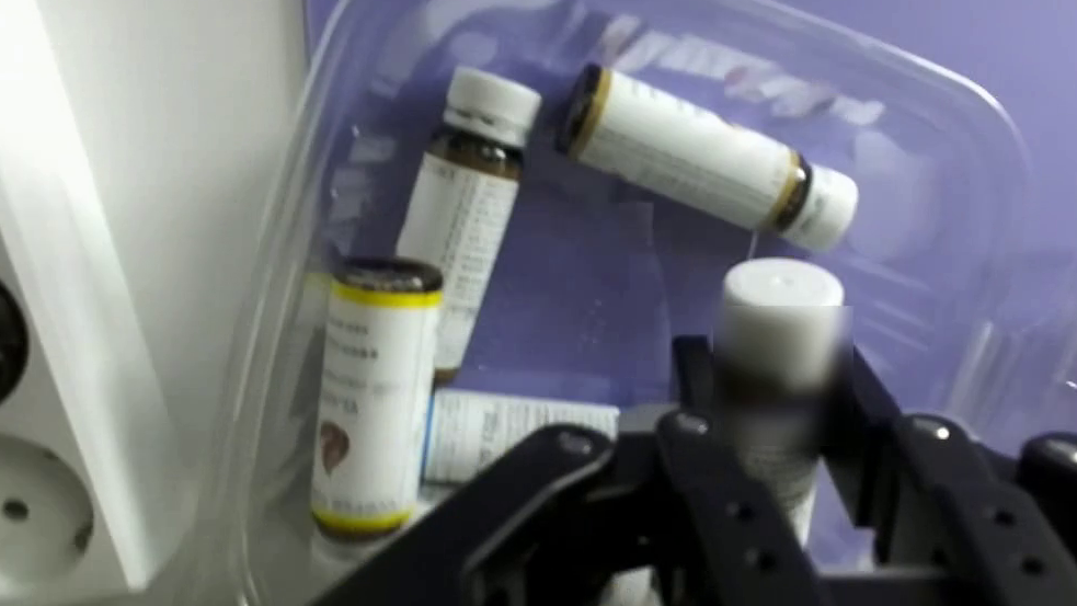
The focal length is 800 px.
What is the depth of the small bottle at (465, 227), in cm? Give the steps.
Actual size ≈ 2.3 cm
Edges: (407, 210), (502, 239)
Size in pixels = √((502 - 407)² + (239 - 210)²) = 99 px
Distance = focal length · actual size / size in pixels = 800 · 2.3 / 99 = 18.6 cm
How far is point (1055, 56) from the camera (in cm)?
23.3
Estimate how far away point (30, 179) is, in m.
0.172
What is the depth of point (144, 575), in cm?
18.7
